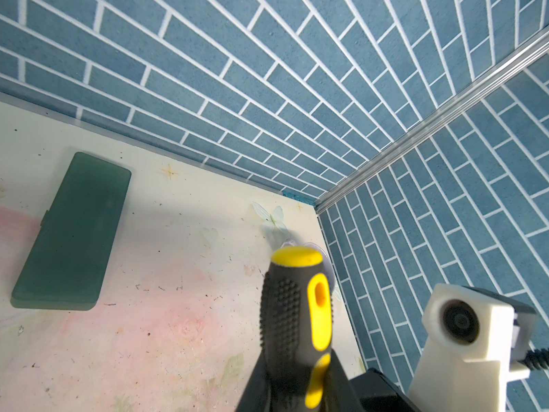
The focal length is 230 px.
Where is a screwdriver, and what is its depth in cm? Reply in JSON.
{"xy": [296, 304], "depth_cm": 6.9}
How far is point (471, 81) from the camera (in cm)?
52.4
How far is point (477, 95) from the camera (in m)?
0.532
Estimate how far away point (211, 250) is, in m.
0.429
